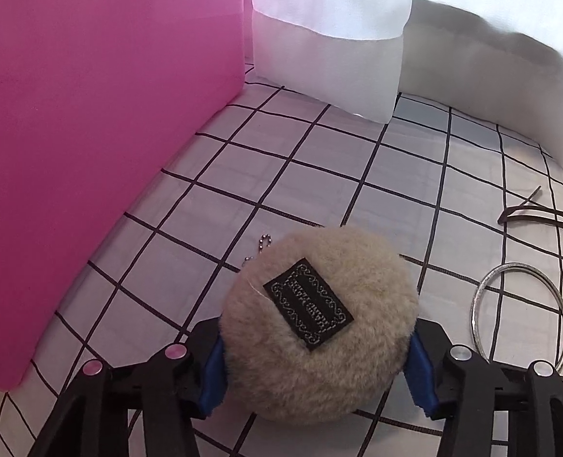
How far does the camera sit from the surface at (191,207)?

16.7 cm

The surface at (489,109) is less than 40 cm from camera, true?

yes

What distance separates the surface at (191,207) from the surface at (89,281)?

7.8 cm

